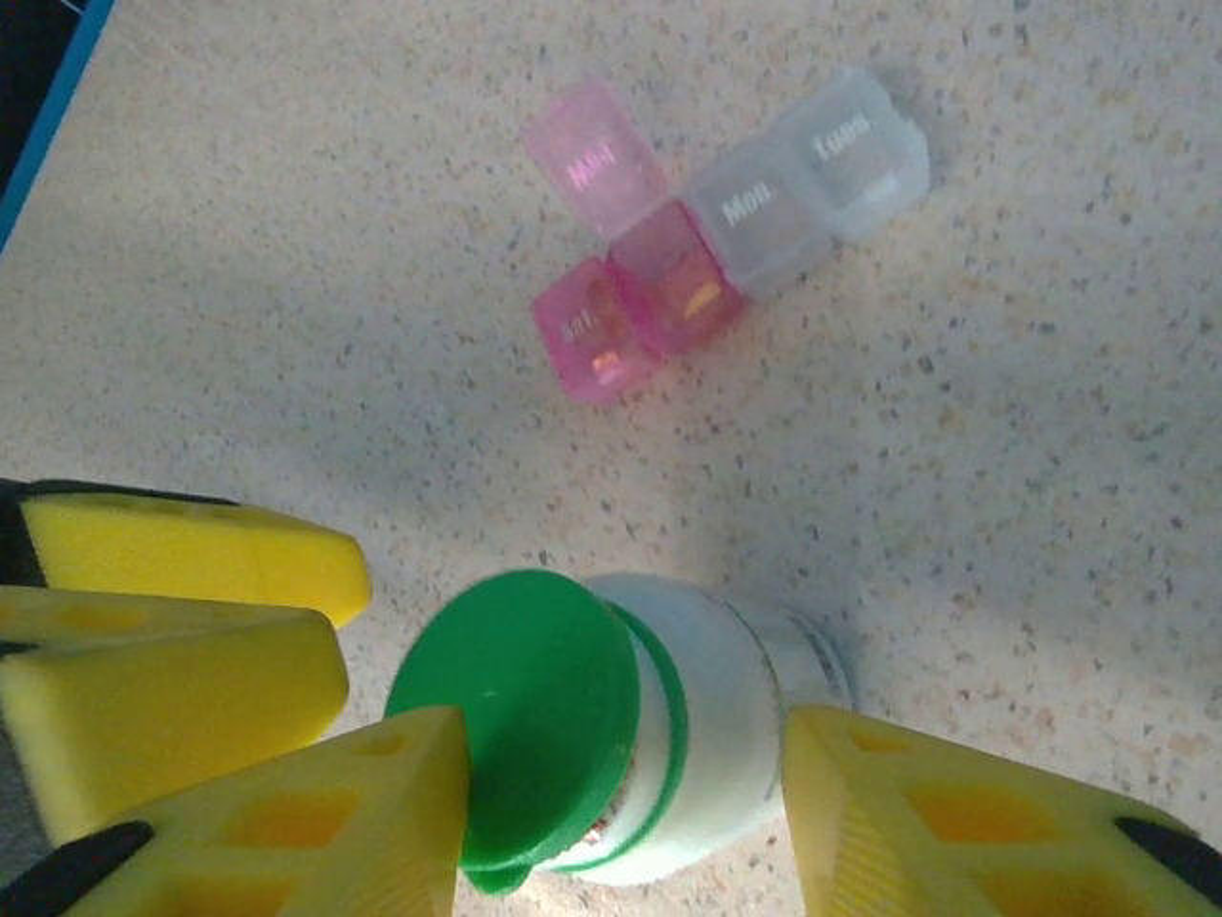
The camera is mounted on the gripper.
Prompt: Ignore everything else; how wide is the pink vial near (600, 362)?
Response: 2.7 cm

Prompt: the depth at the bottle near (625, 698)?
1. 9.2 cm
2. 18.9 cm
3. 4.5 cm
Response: 1

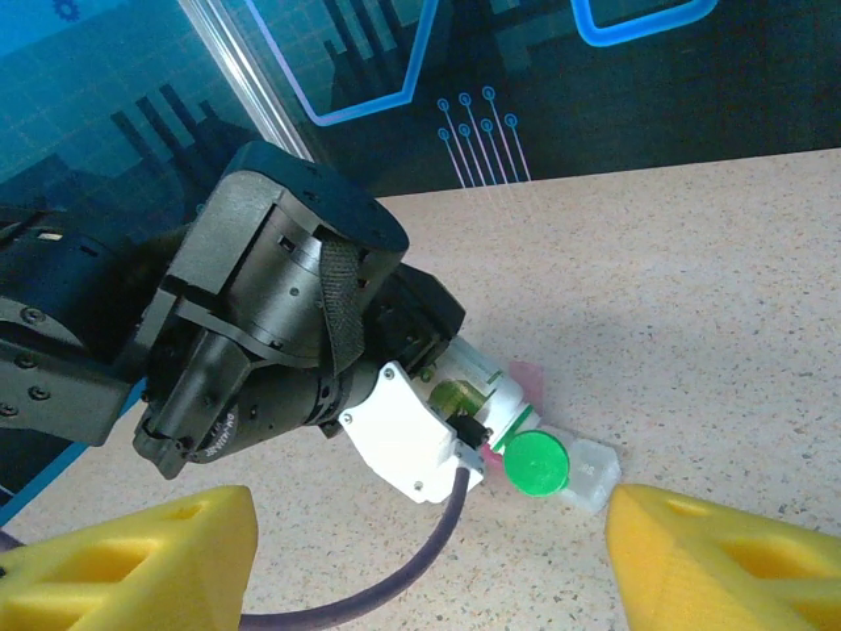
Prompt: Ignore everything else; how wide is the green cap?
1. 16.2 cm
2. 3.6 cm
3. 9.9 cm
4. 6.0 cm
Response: 2

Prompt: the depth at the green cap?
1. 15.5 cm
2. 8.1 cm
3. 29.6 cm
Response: 3

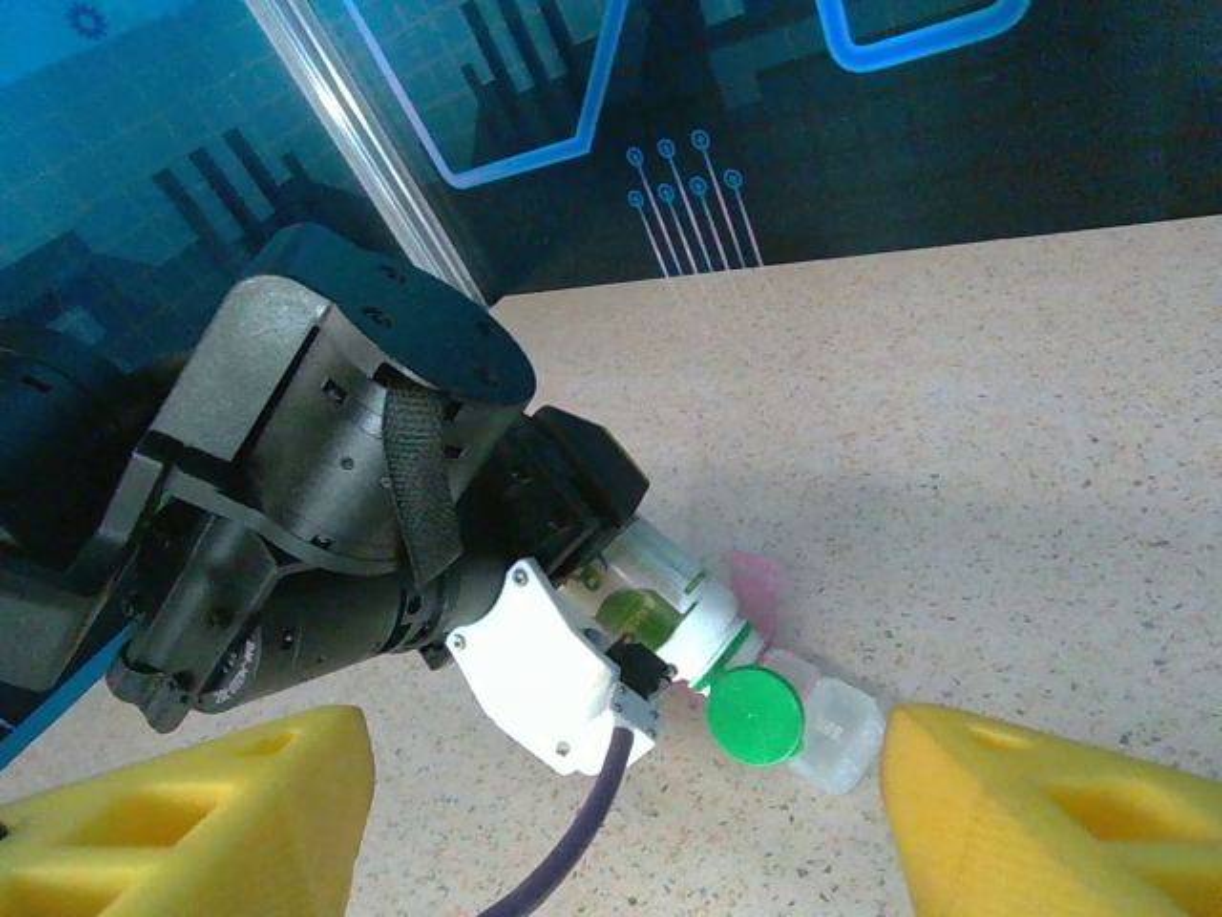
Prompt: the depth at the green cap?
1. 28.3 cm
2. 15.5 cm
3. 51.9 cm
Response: 1

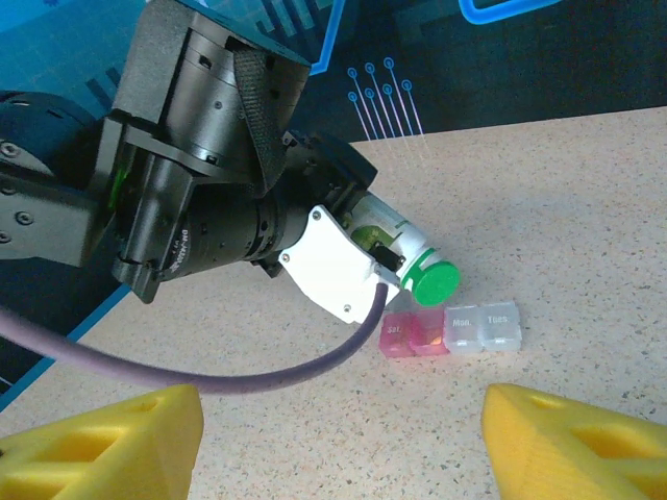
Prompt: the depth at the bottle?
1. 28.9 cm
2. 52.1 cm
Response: 1

